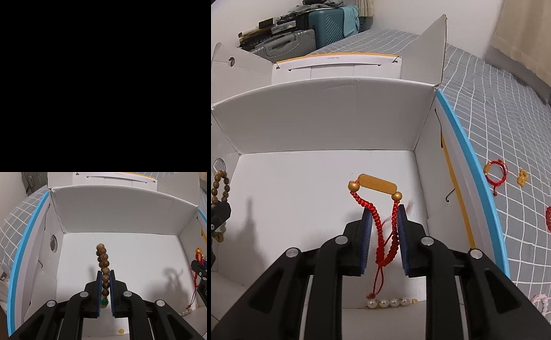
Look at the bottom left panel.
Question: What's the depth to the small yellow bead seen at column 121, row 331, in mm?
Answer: 153 millimetres.

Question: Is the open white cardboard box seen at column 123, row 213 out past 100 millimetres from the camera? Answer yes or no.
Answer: Yes.

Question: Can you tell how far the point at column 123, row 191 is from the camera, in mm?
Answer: 154 millimetres.

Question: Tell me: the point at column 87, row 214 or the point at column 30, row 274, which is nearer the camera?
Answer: The point at column 30, row 274.

